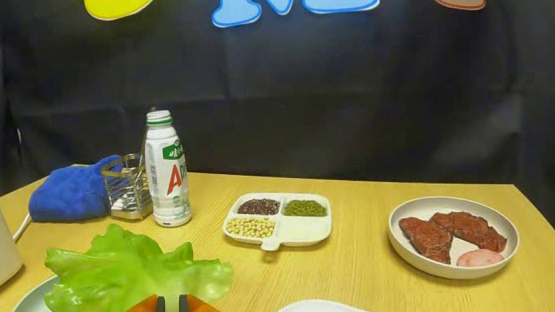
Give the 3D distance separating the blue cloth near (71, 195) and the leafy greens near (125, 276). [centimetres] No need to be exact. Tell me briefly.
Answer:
It comes to 44 centimeters.
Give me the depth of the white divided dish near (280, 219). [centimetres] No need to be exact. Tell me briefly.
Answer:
Roughly 48 centimeters.
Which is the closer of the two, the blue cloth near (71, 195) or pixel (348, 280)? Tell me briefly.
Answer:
The nearer one is pixel (348, 280).
